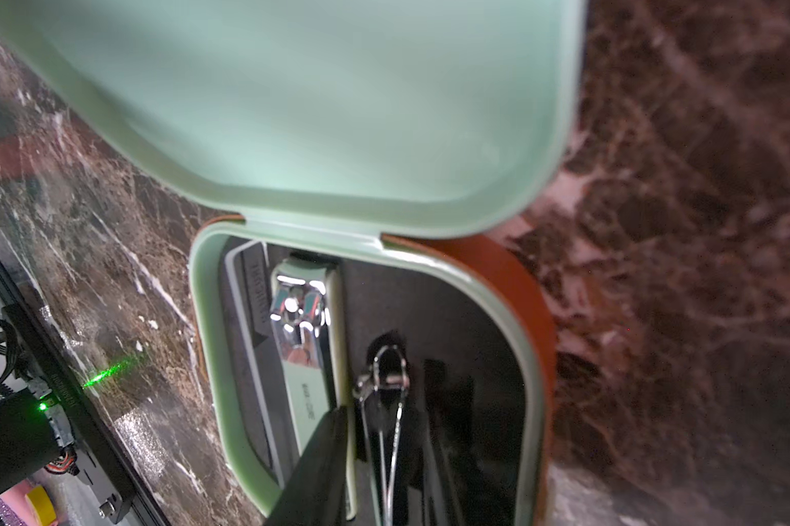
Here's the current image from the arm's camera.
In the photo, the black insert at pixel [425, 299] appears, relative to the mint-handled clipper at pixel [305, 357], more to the right.
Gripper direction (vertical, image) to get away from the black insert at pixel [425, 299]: down.
